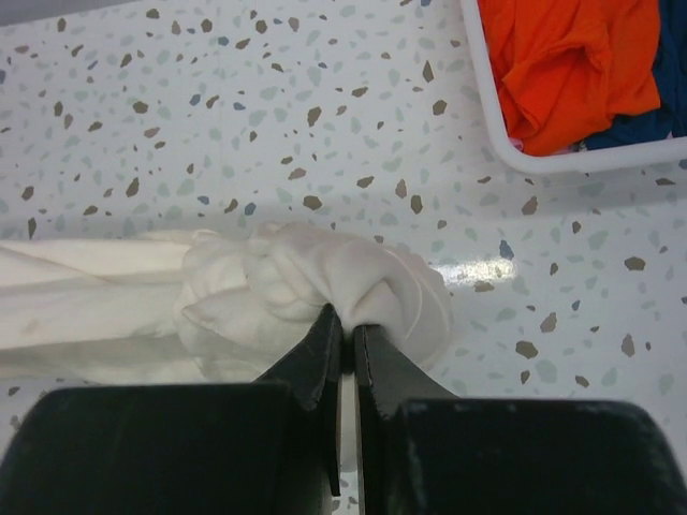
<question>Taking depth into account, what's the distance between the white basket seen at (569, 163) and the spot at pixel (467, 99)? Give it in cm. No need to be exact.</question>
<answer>17 centimetres</answer>
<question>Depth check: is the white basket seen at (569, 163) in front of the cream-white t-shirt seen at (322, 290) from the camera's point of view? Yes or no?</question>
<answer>No</answer>
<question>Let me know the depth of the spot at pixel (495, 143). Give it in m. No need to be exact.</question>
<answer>0.34 metres</answer>
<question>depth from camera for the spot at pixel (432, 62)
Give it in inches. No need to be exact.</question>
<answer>19 inches</answer>
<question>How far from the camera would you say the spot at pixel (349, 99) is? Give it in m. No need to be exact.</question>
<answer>0.48 metres</answer>
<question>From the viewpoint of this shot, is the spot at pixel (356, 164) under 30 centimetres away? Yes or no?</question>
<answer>No</answer>
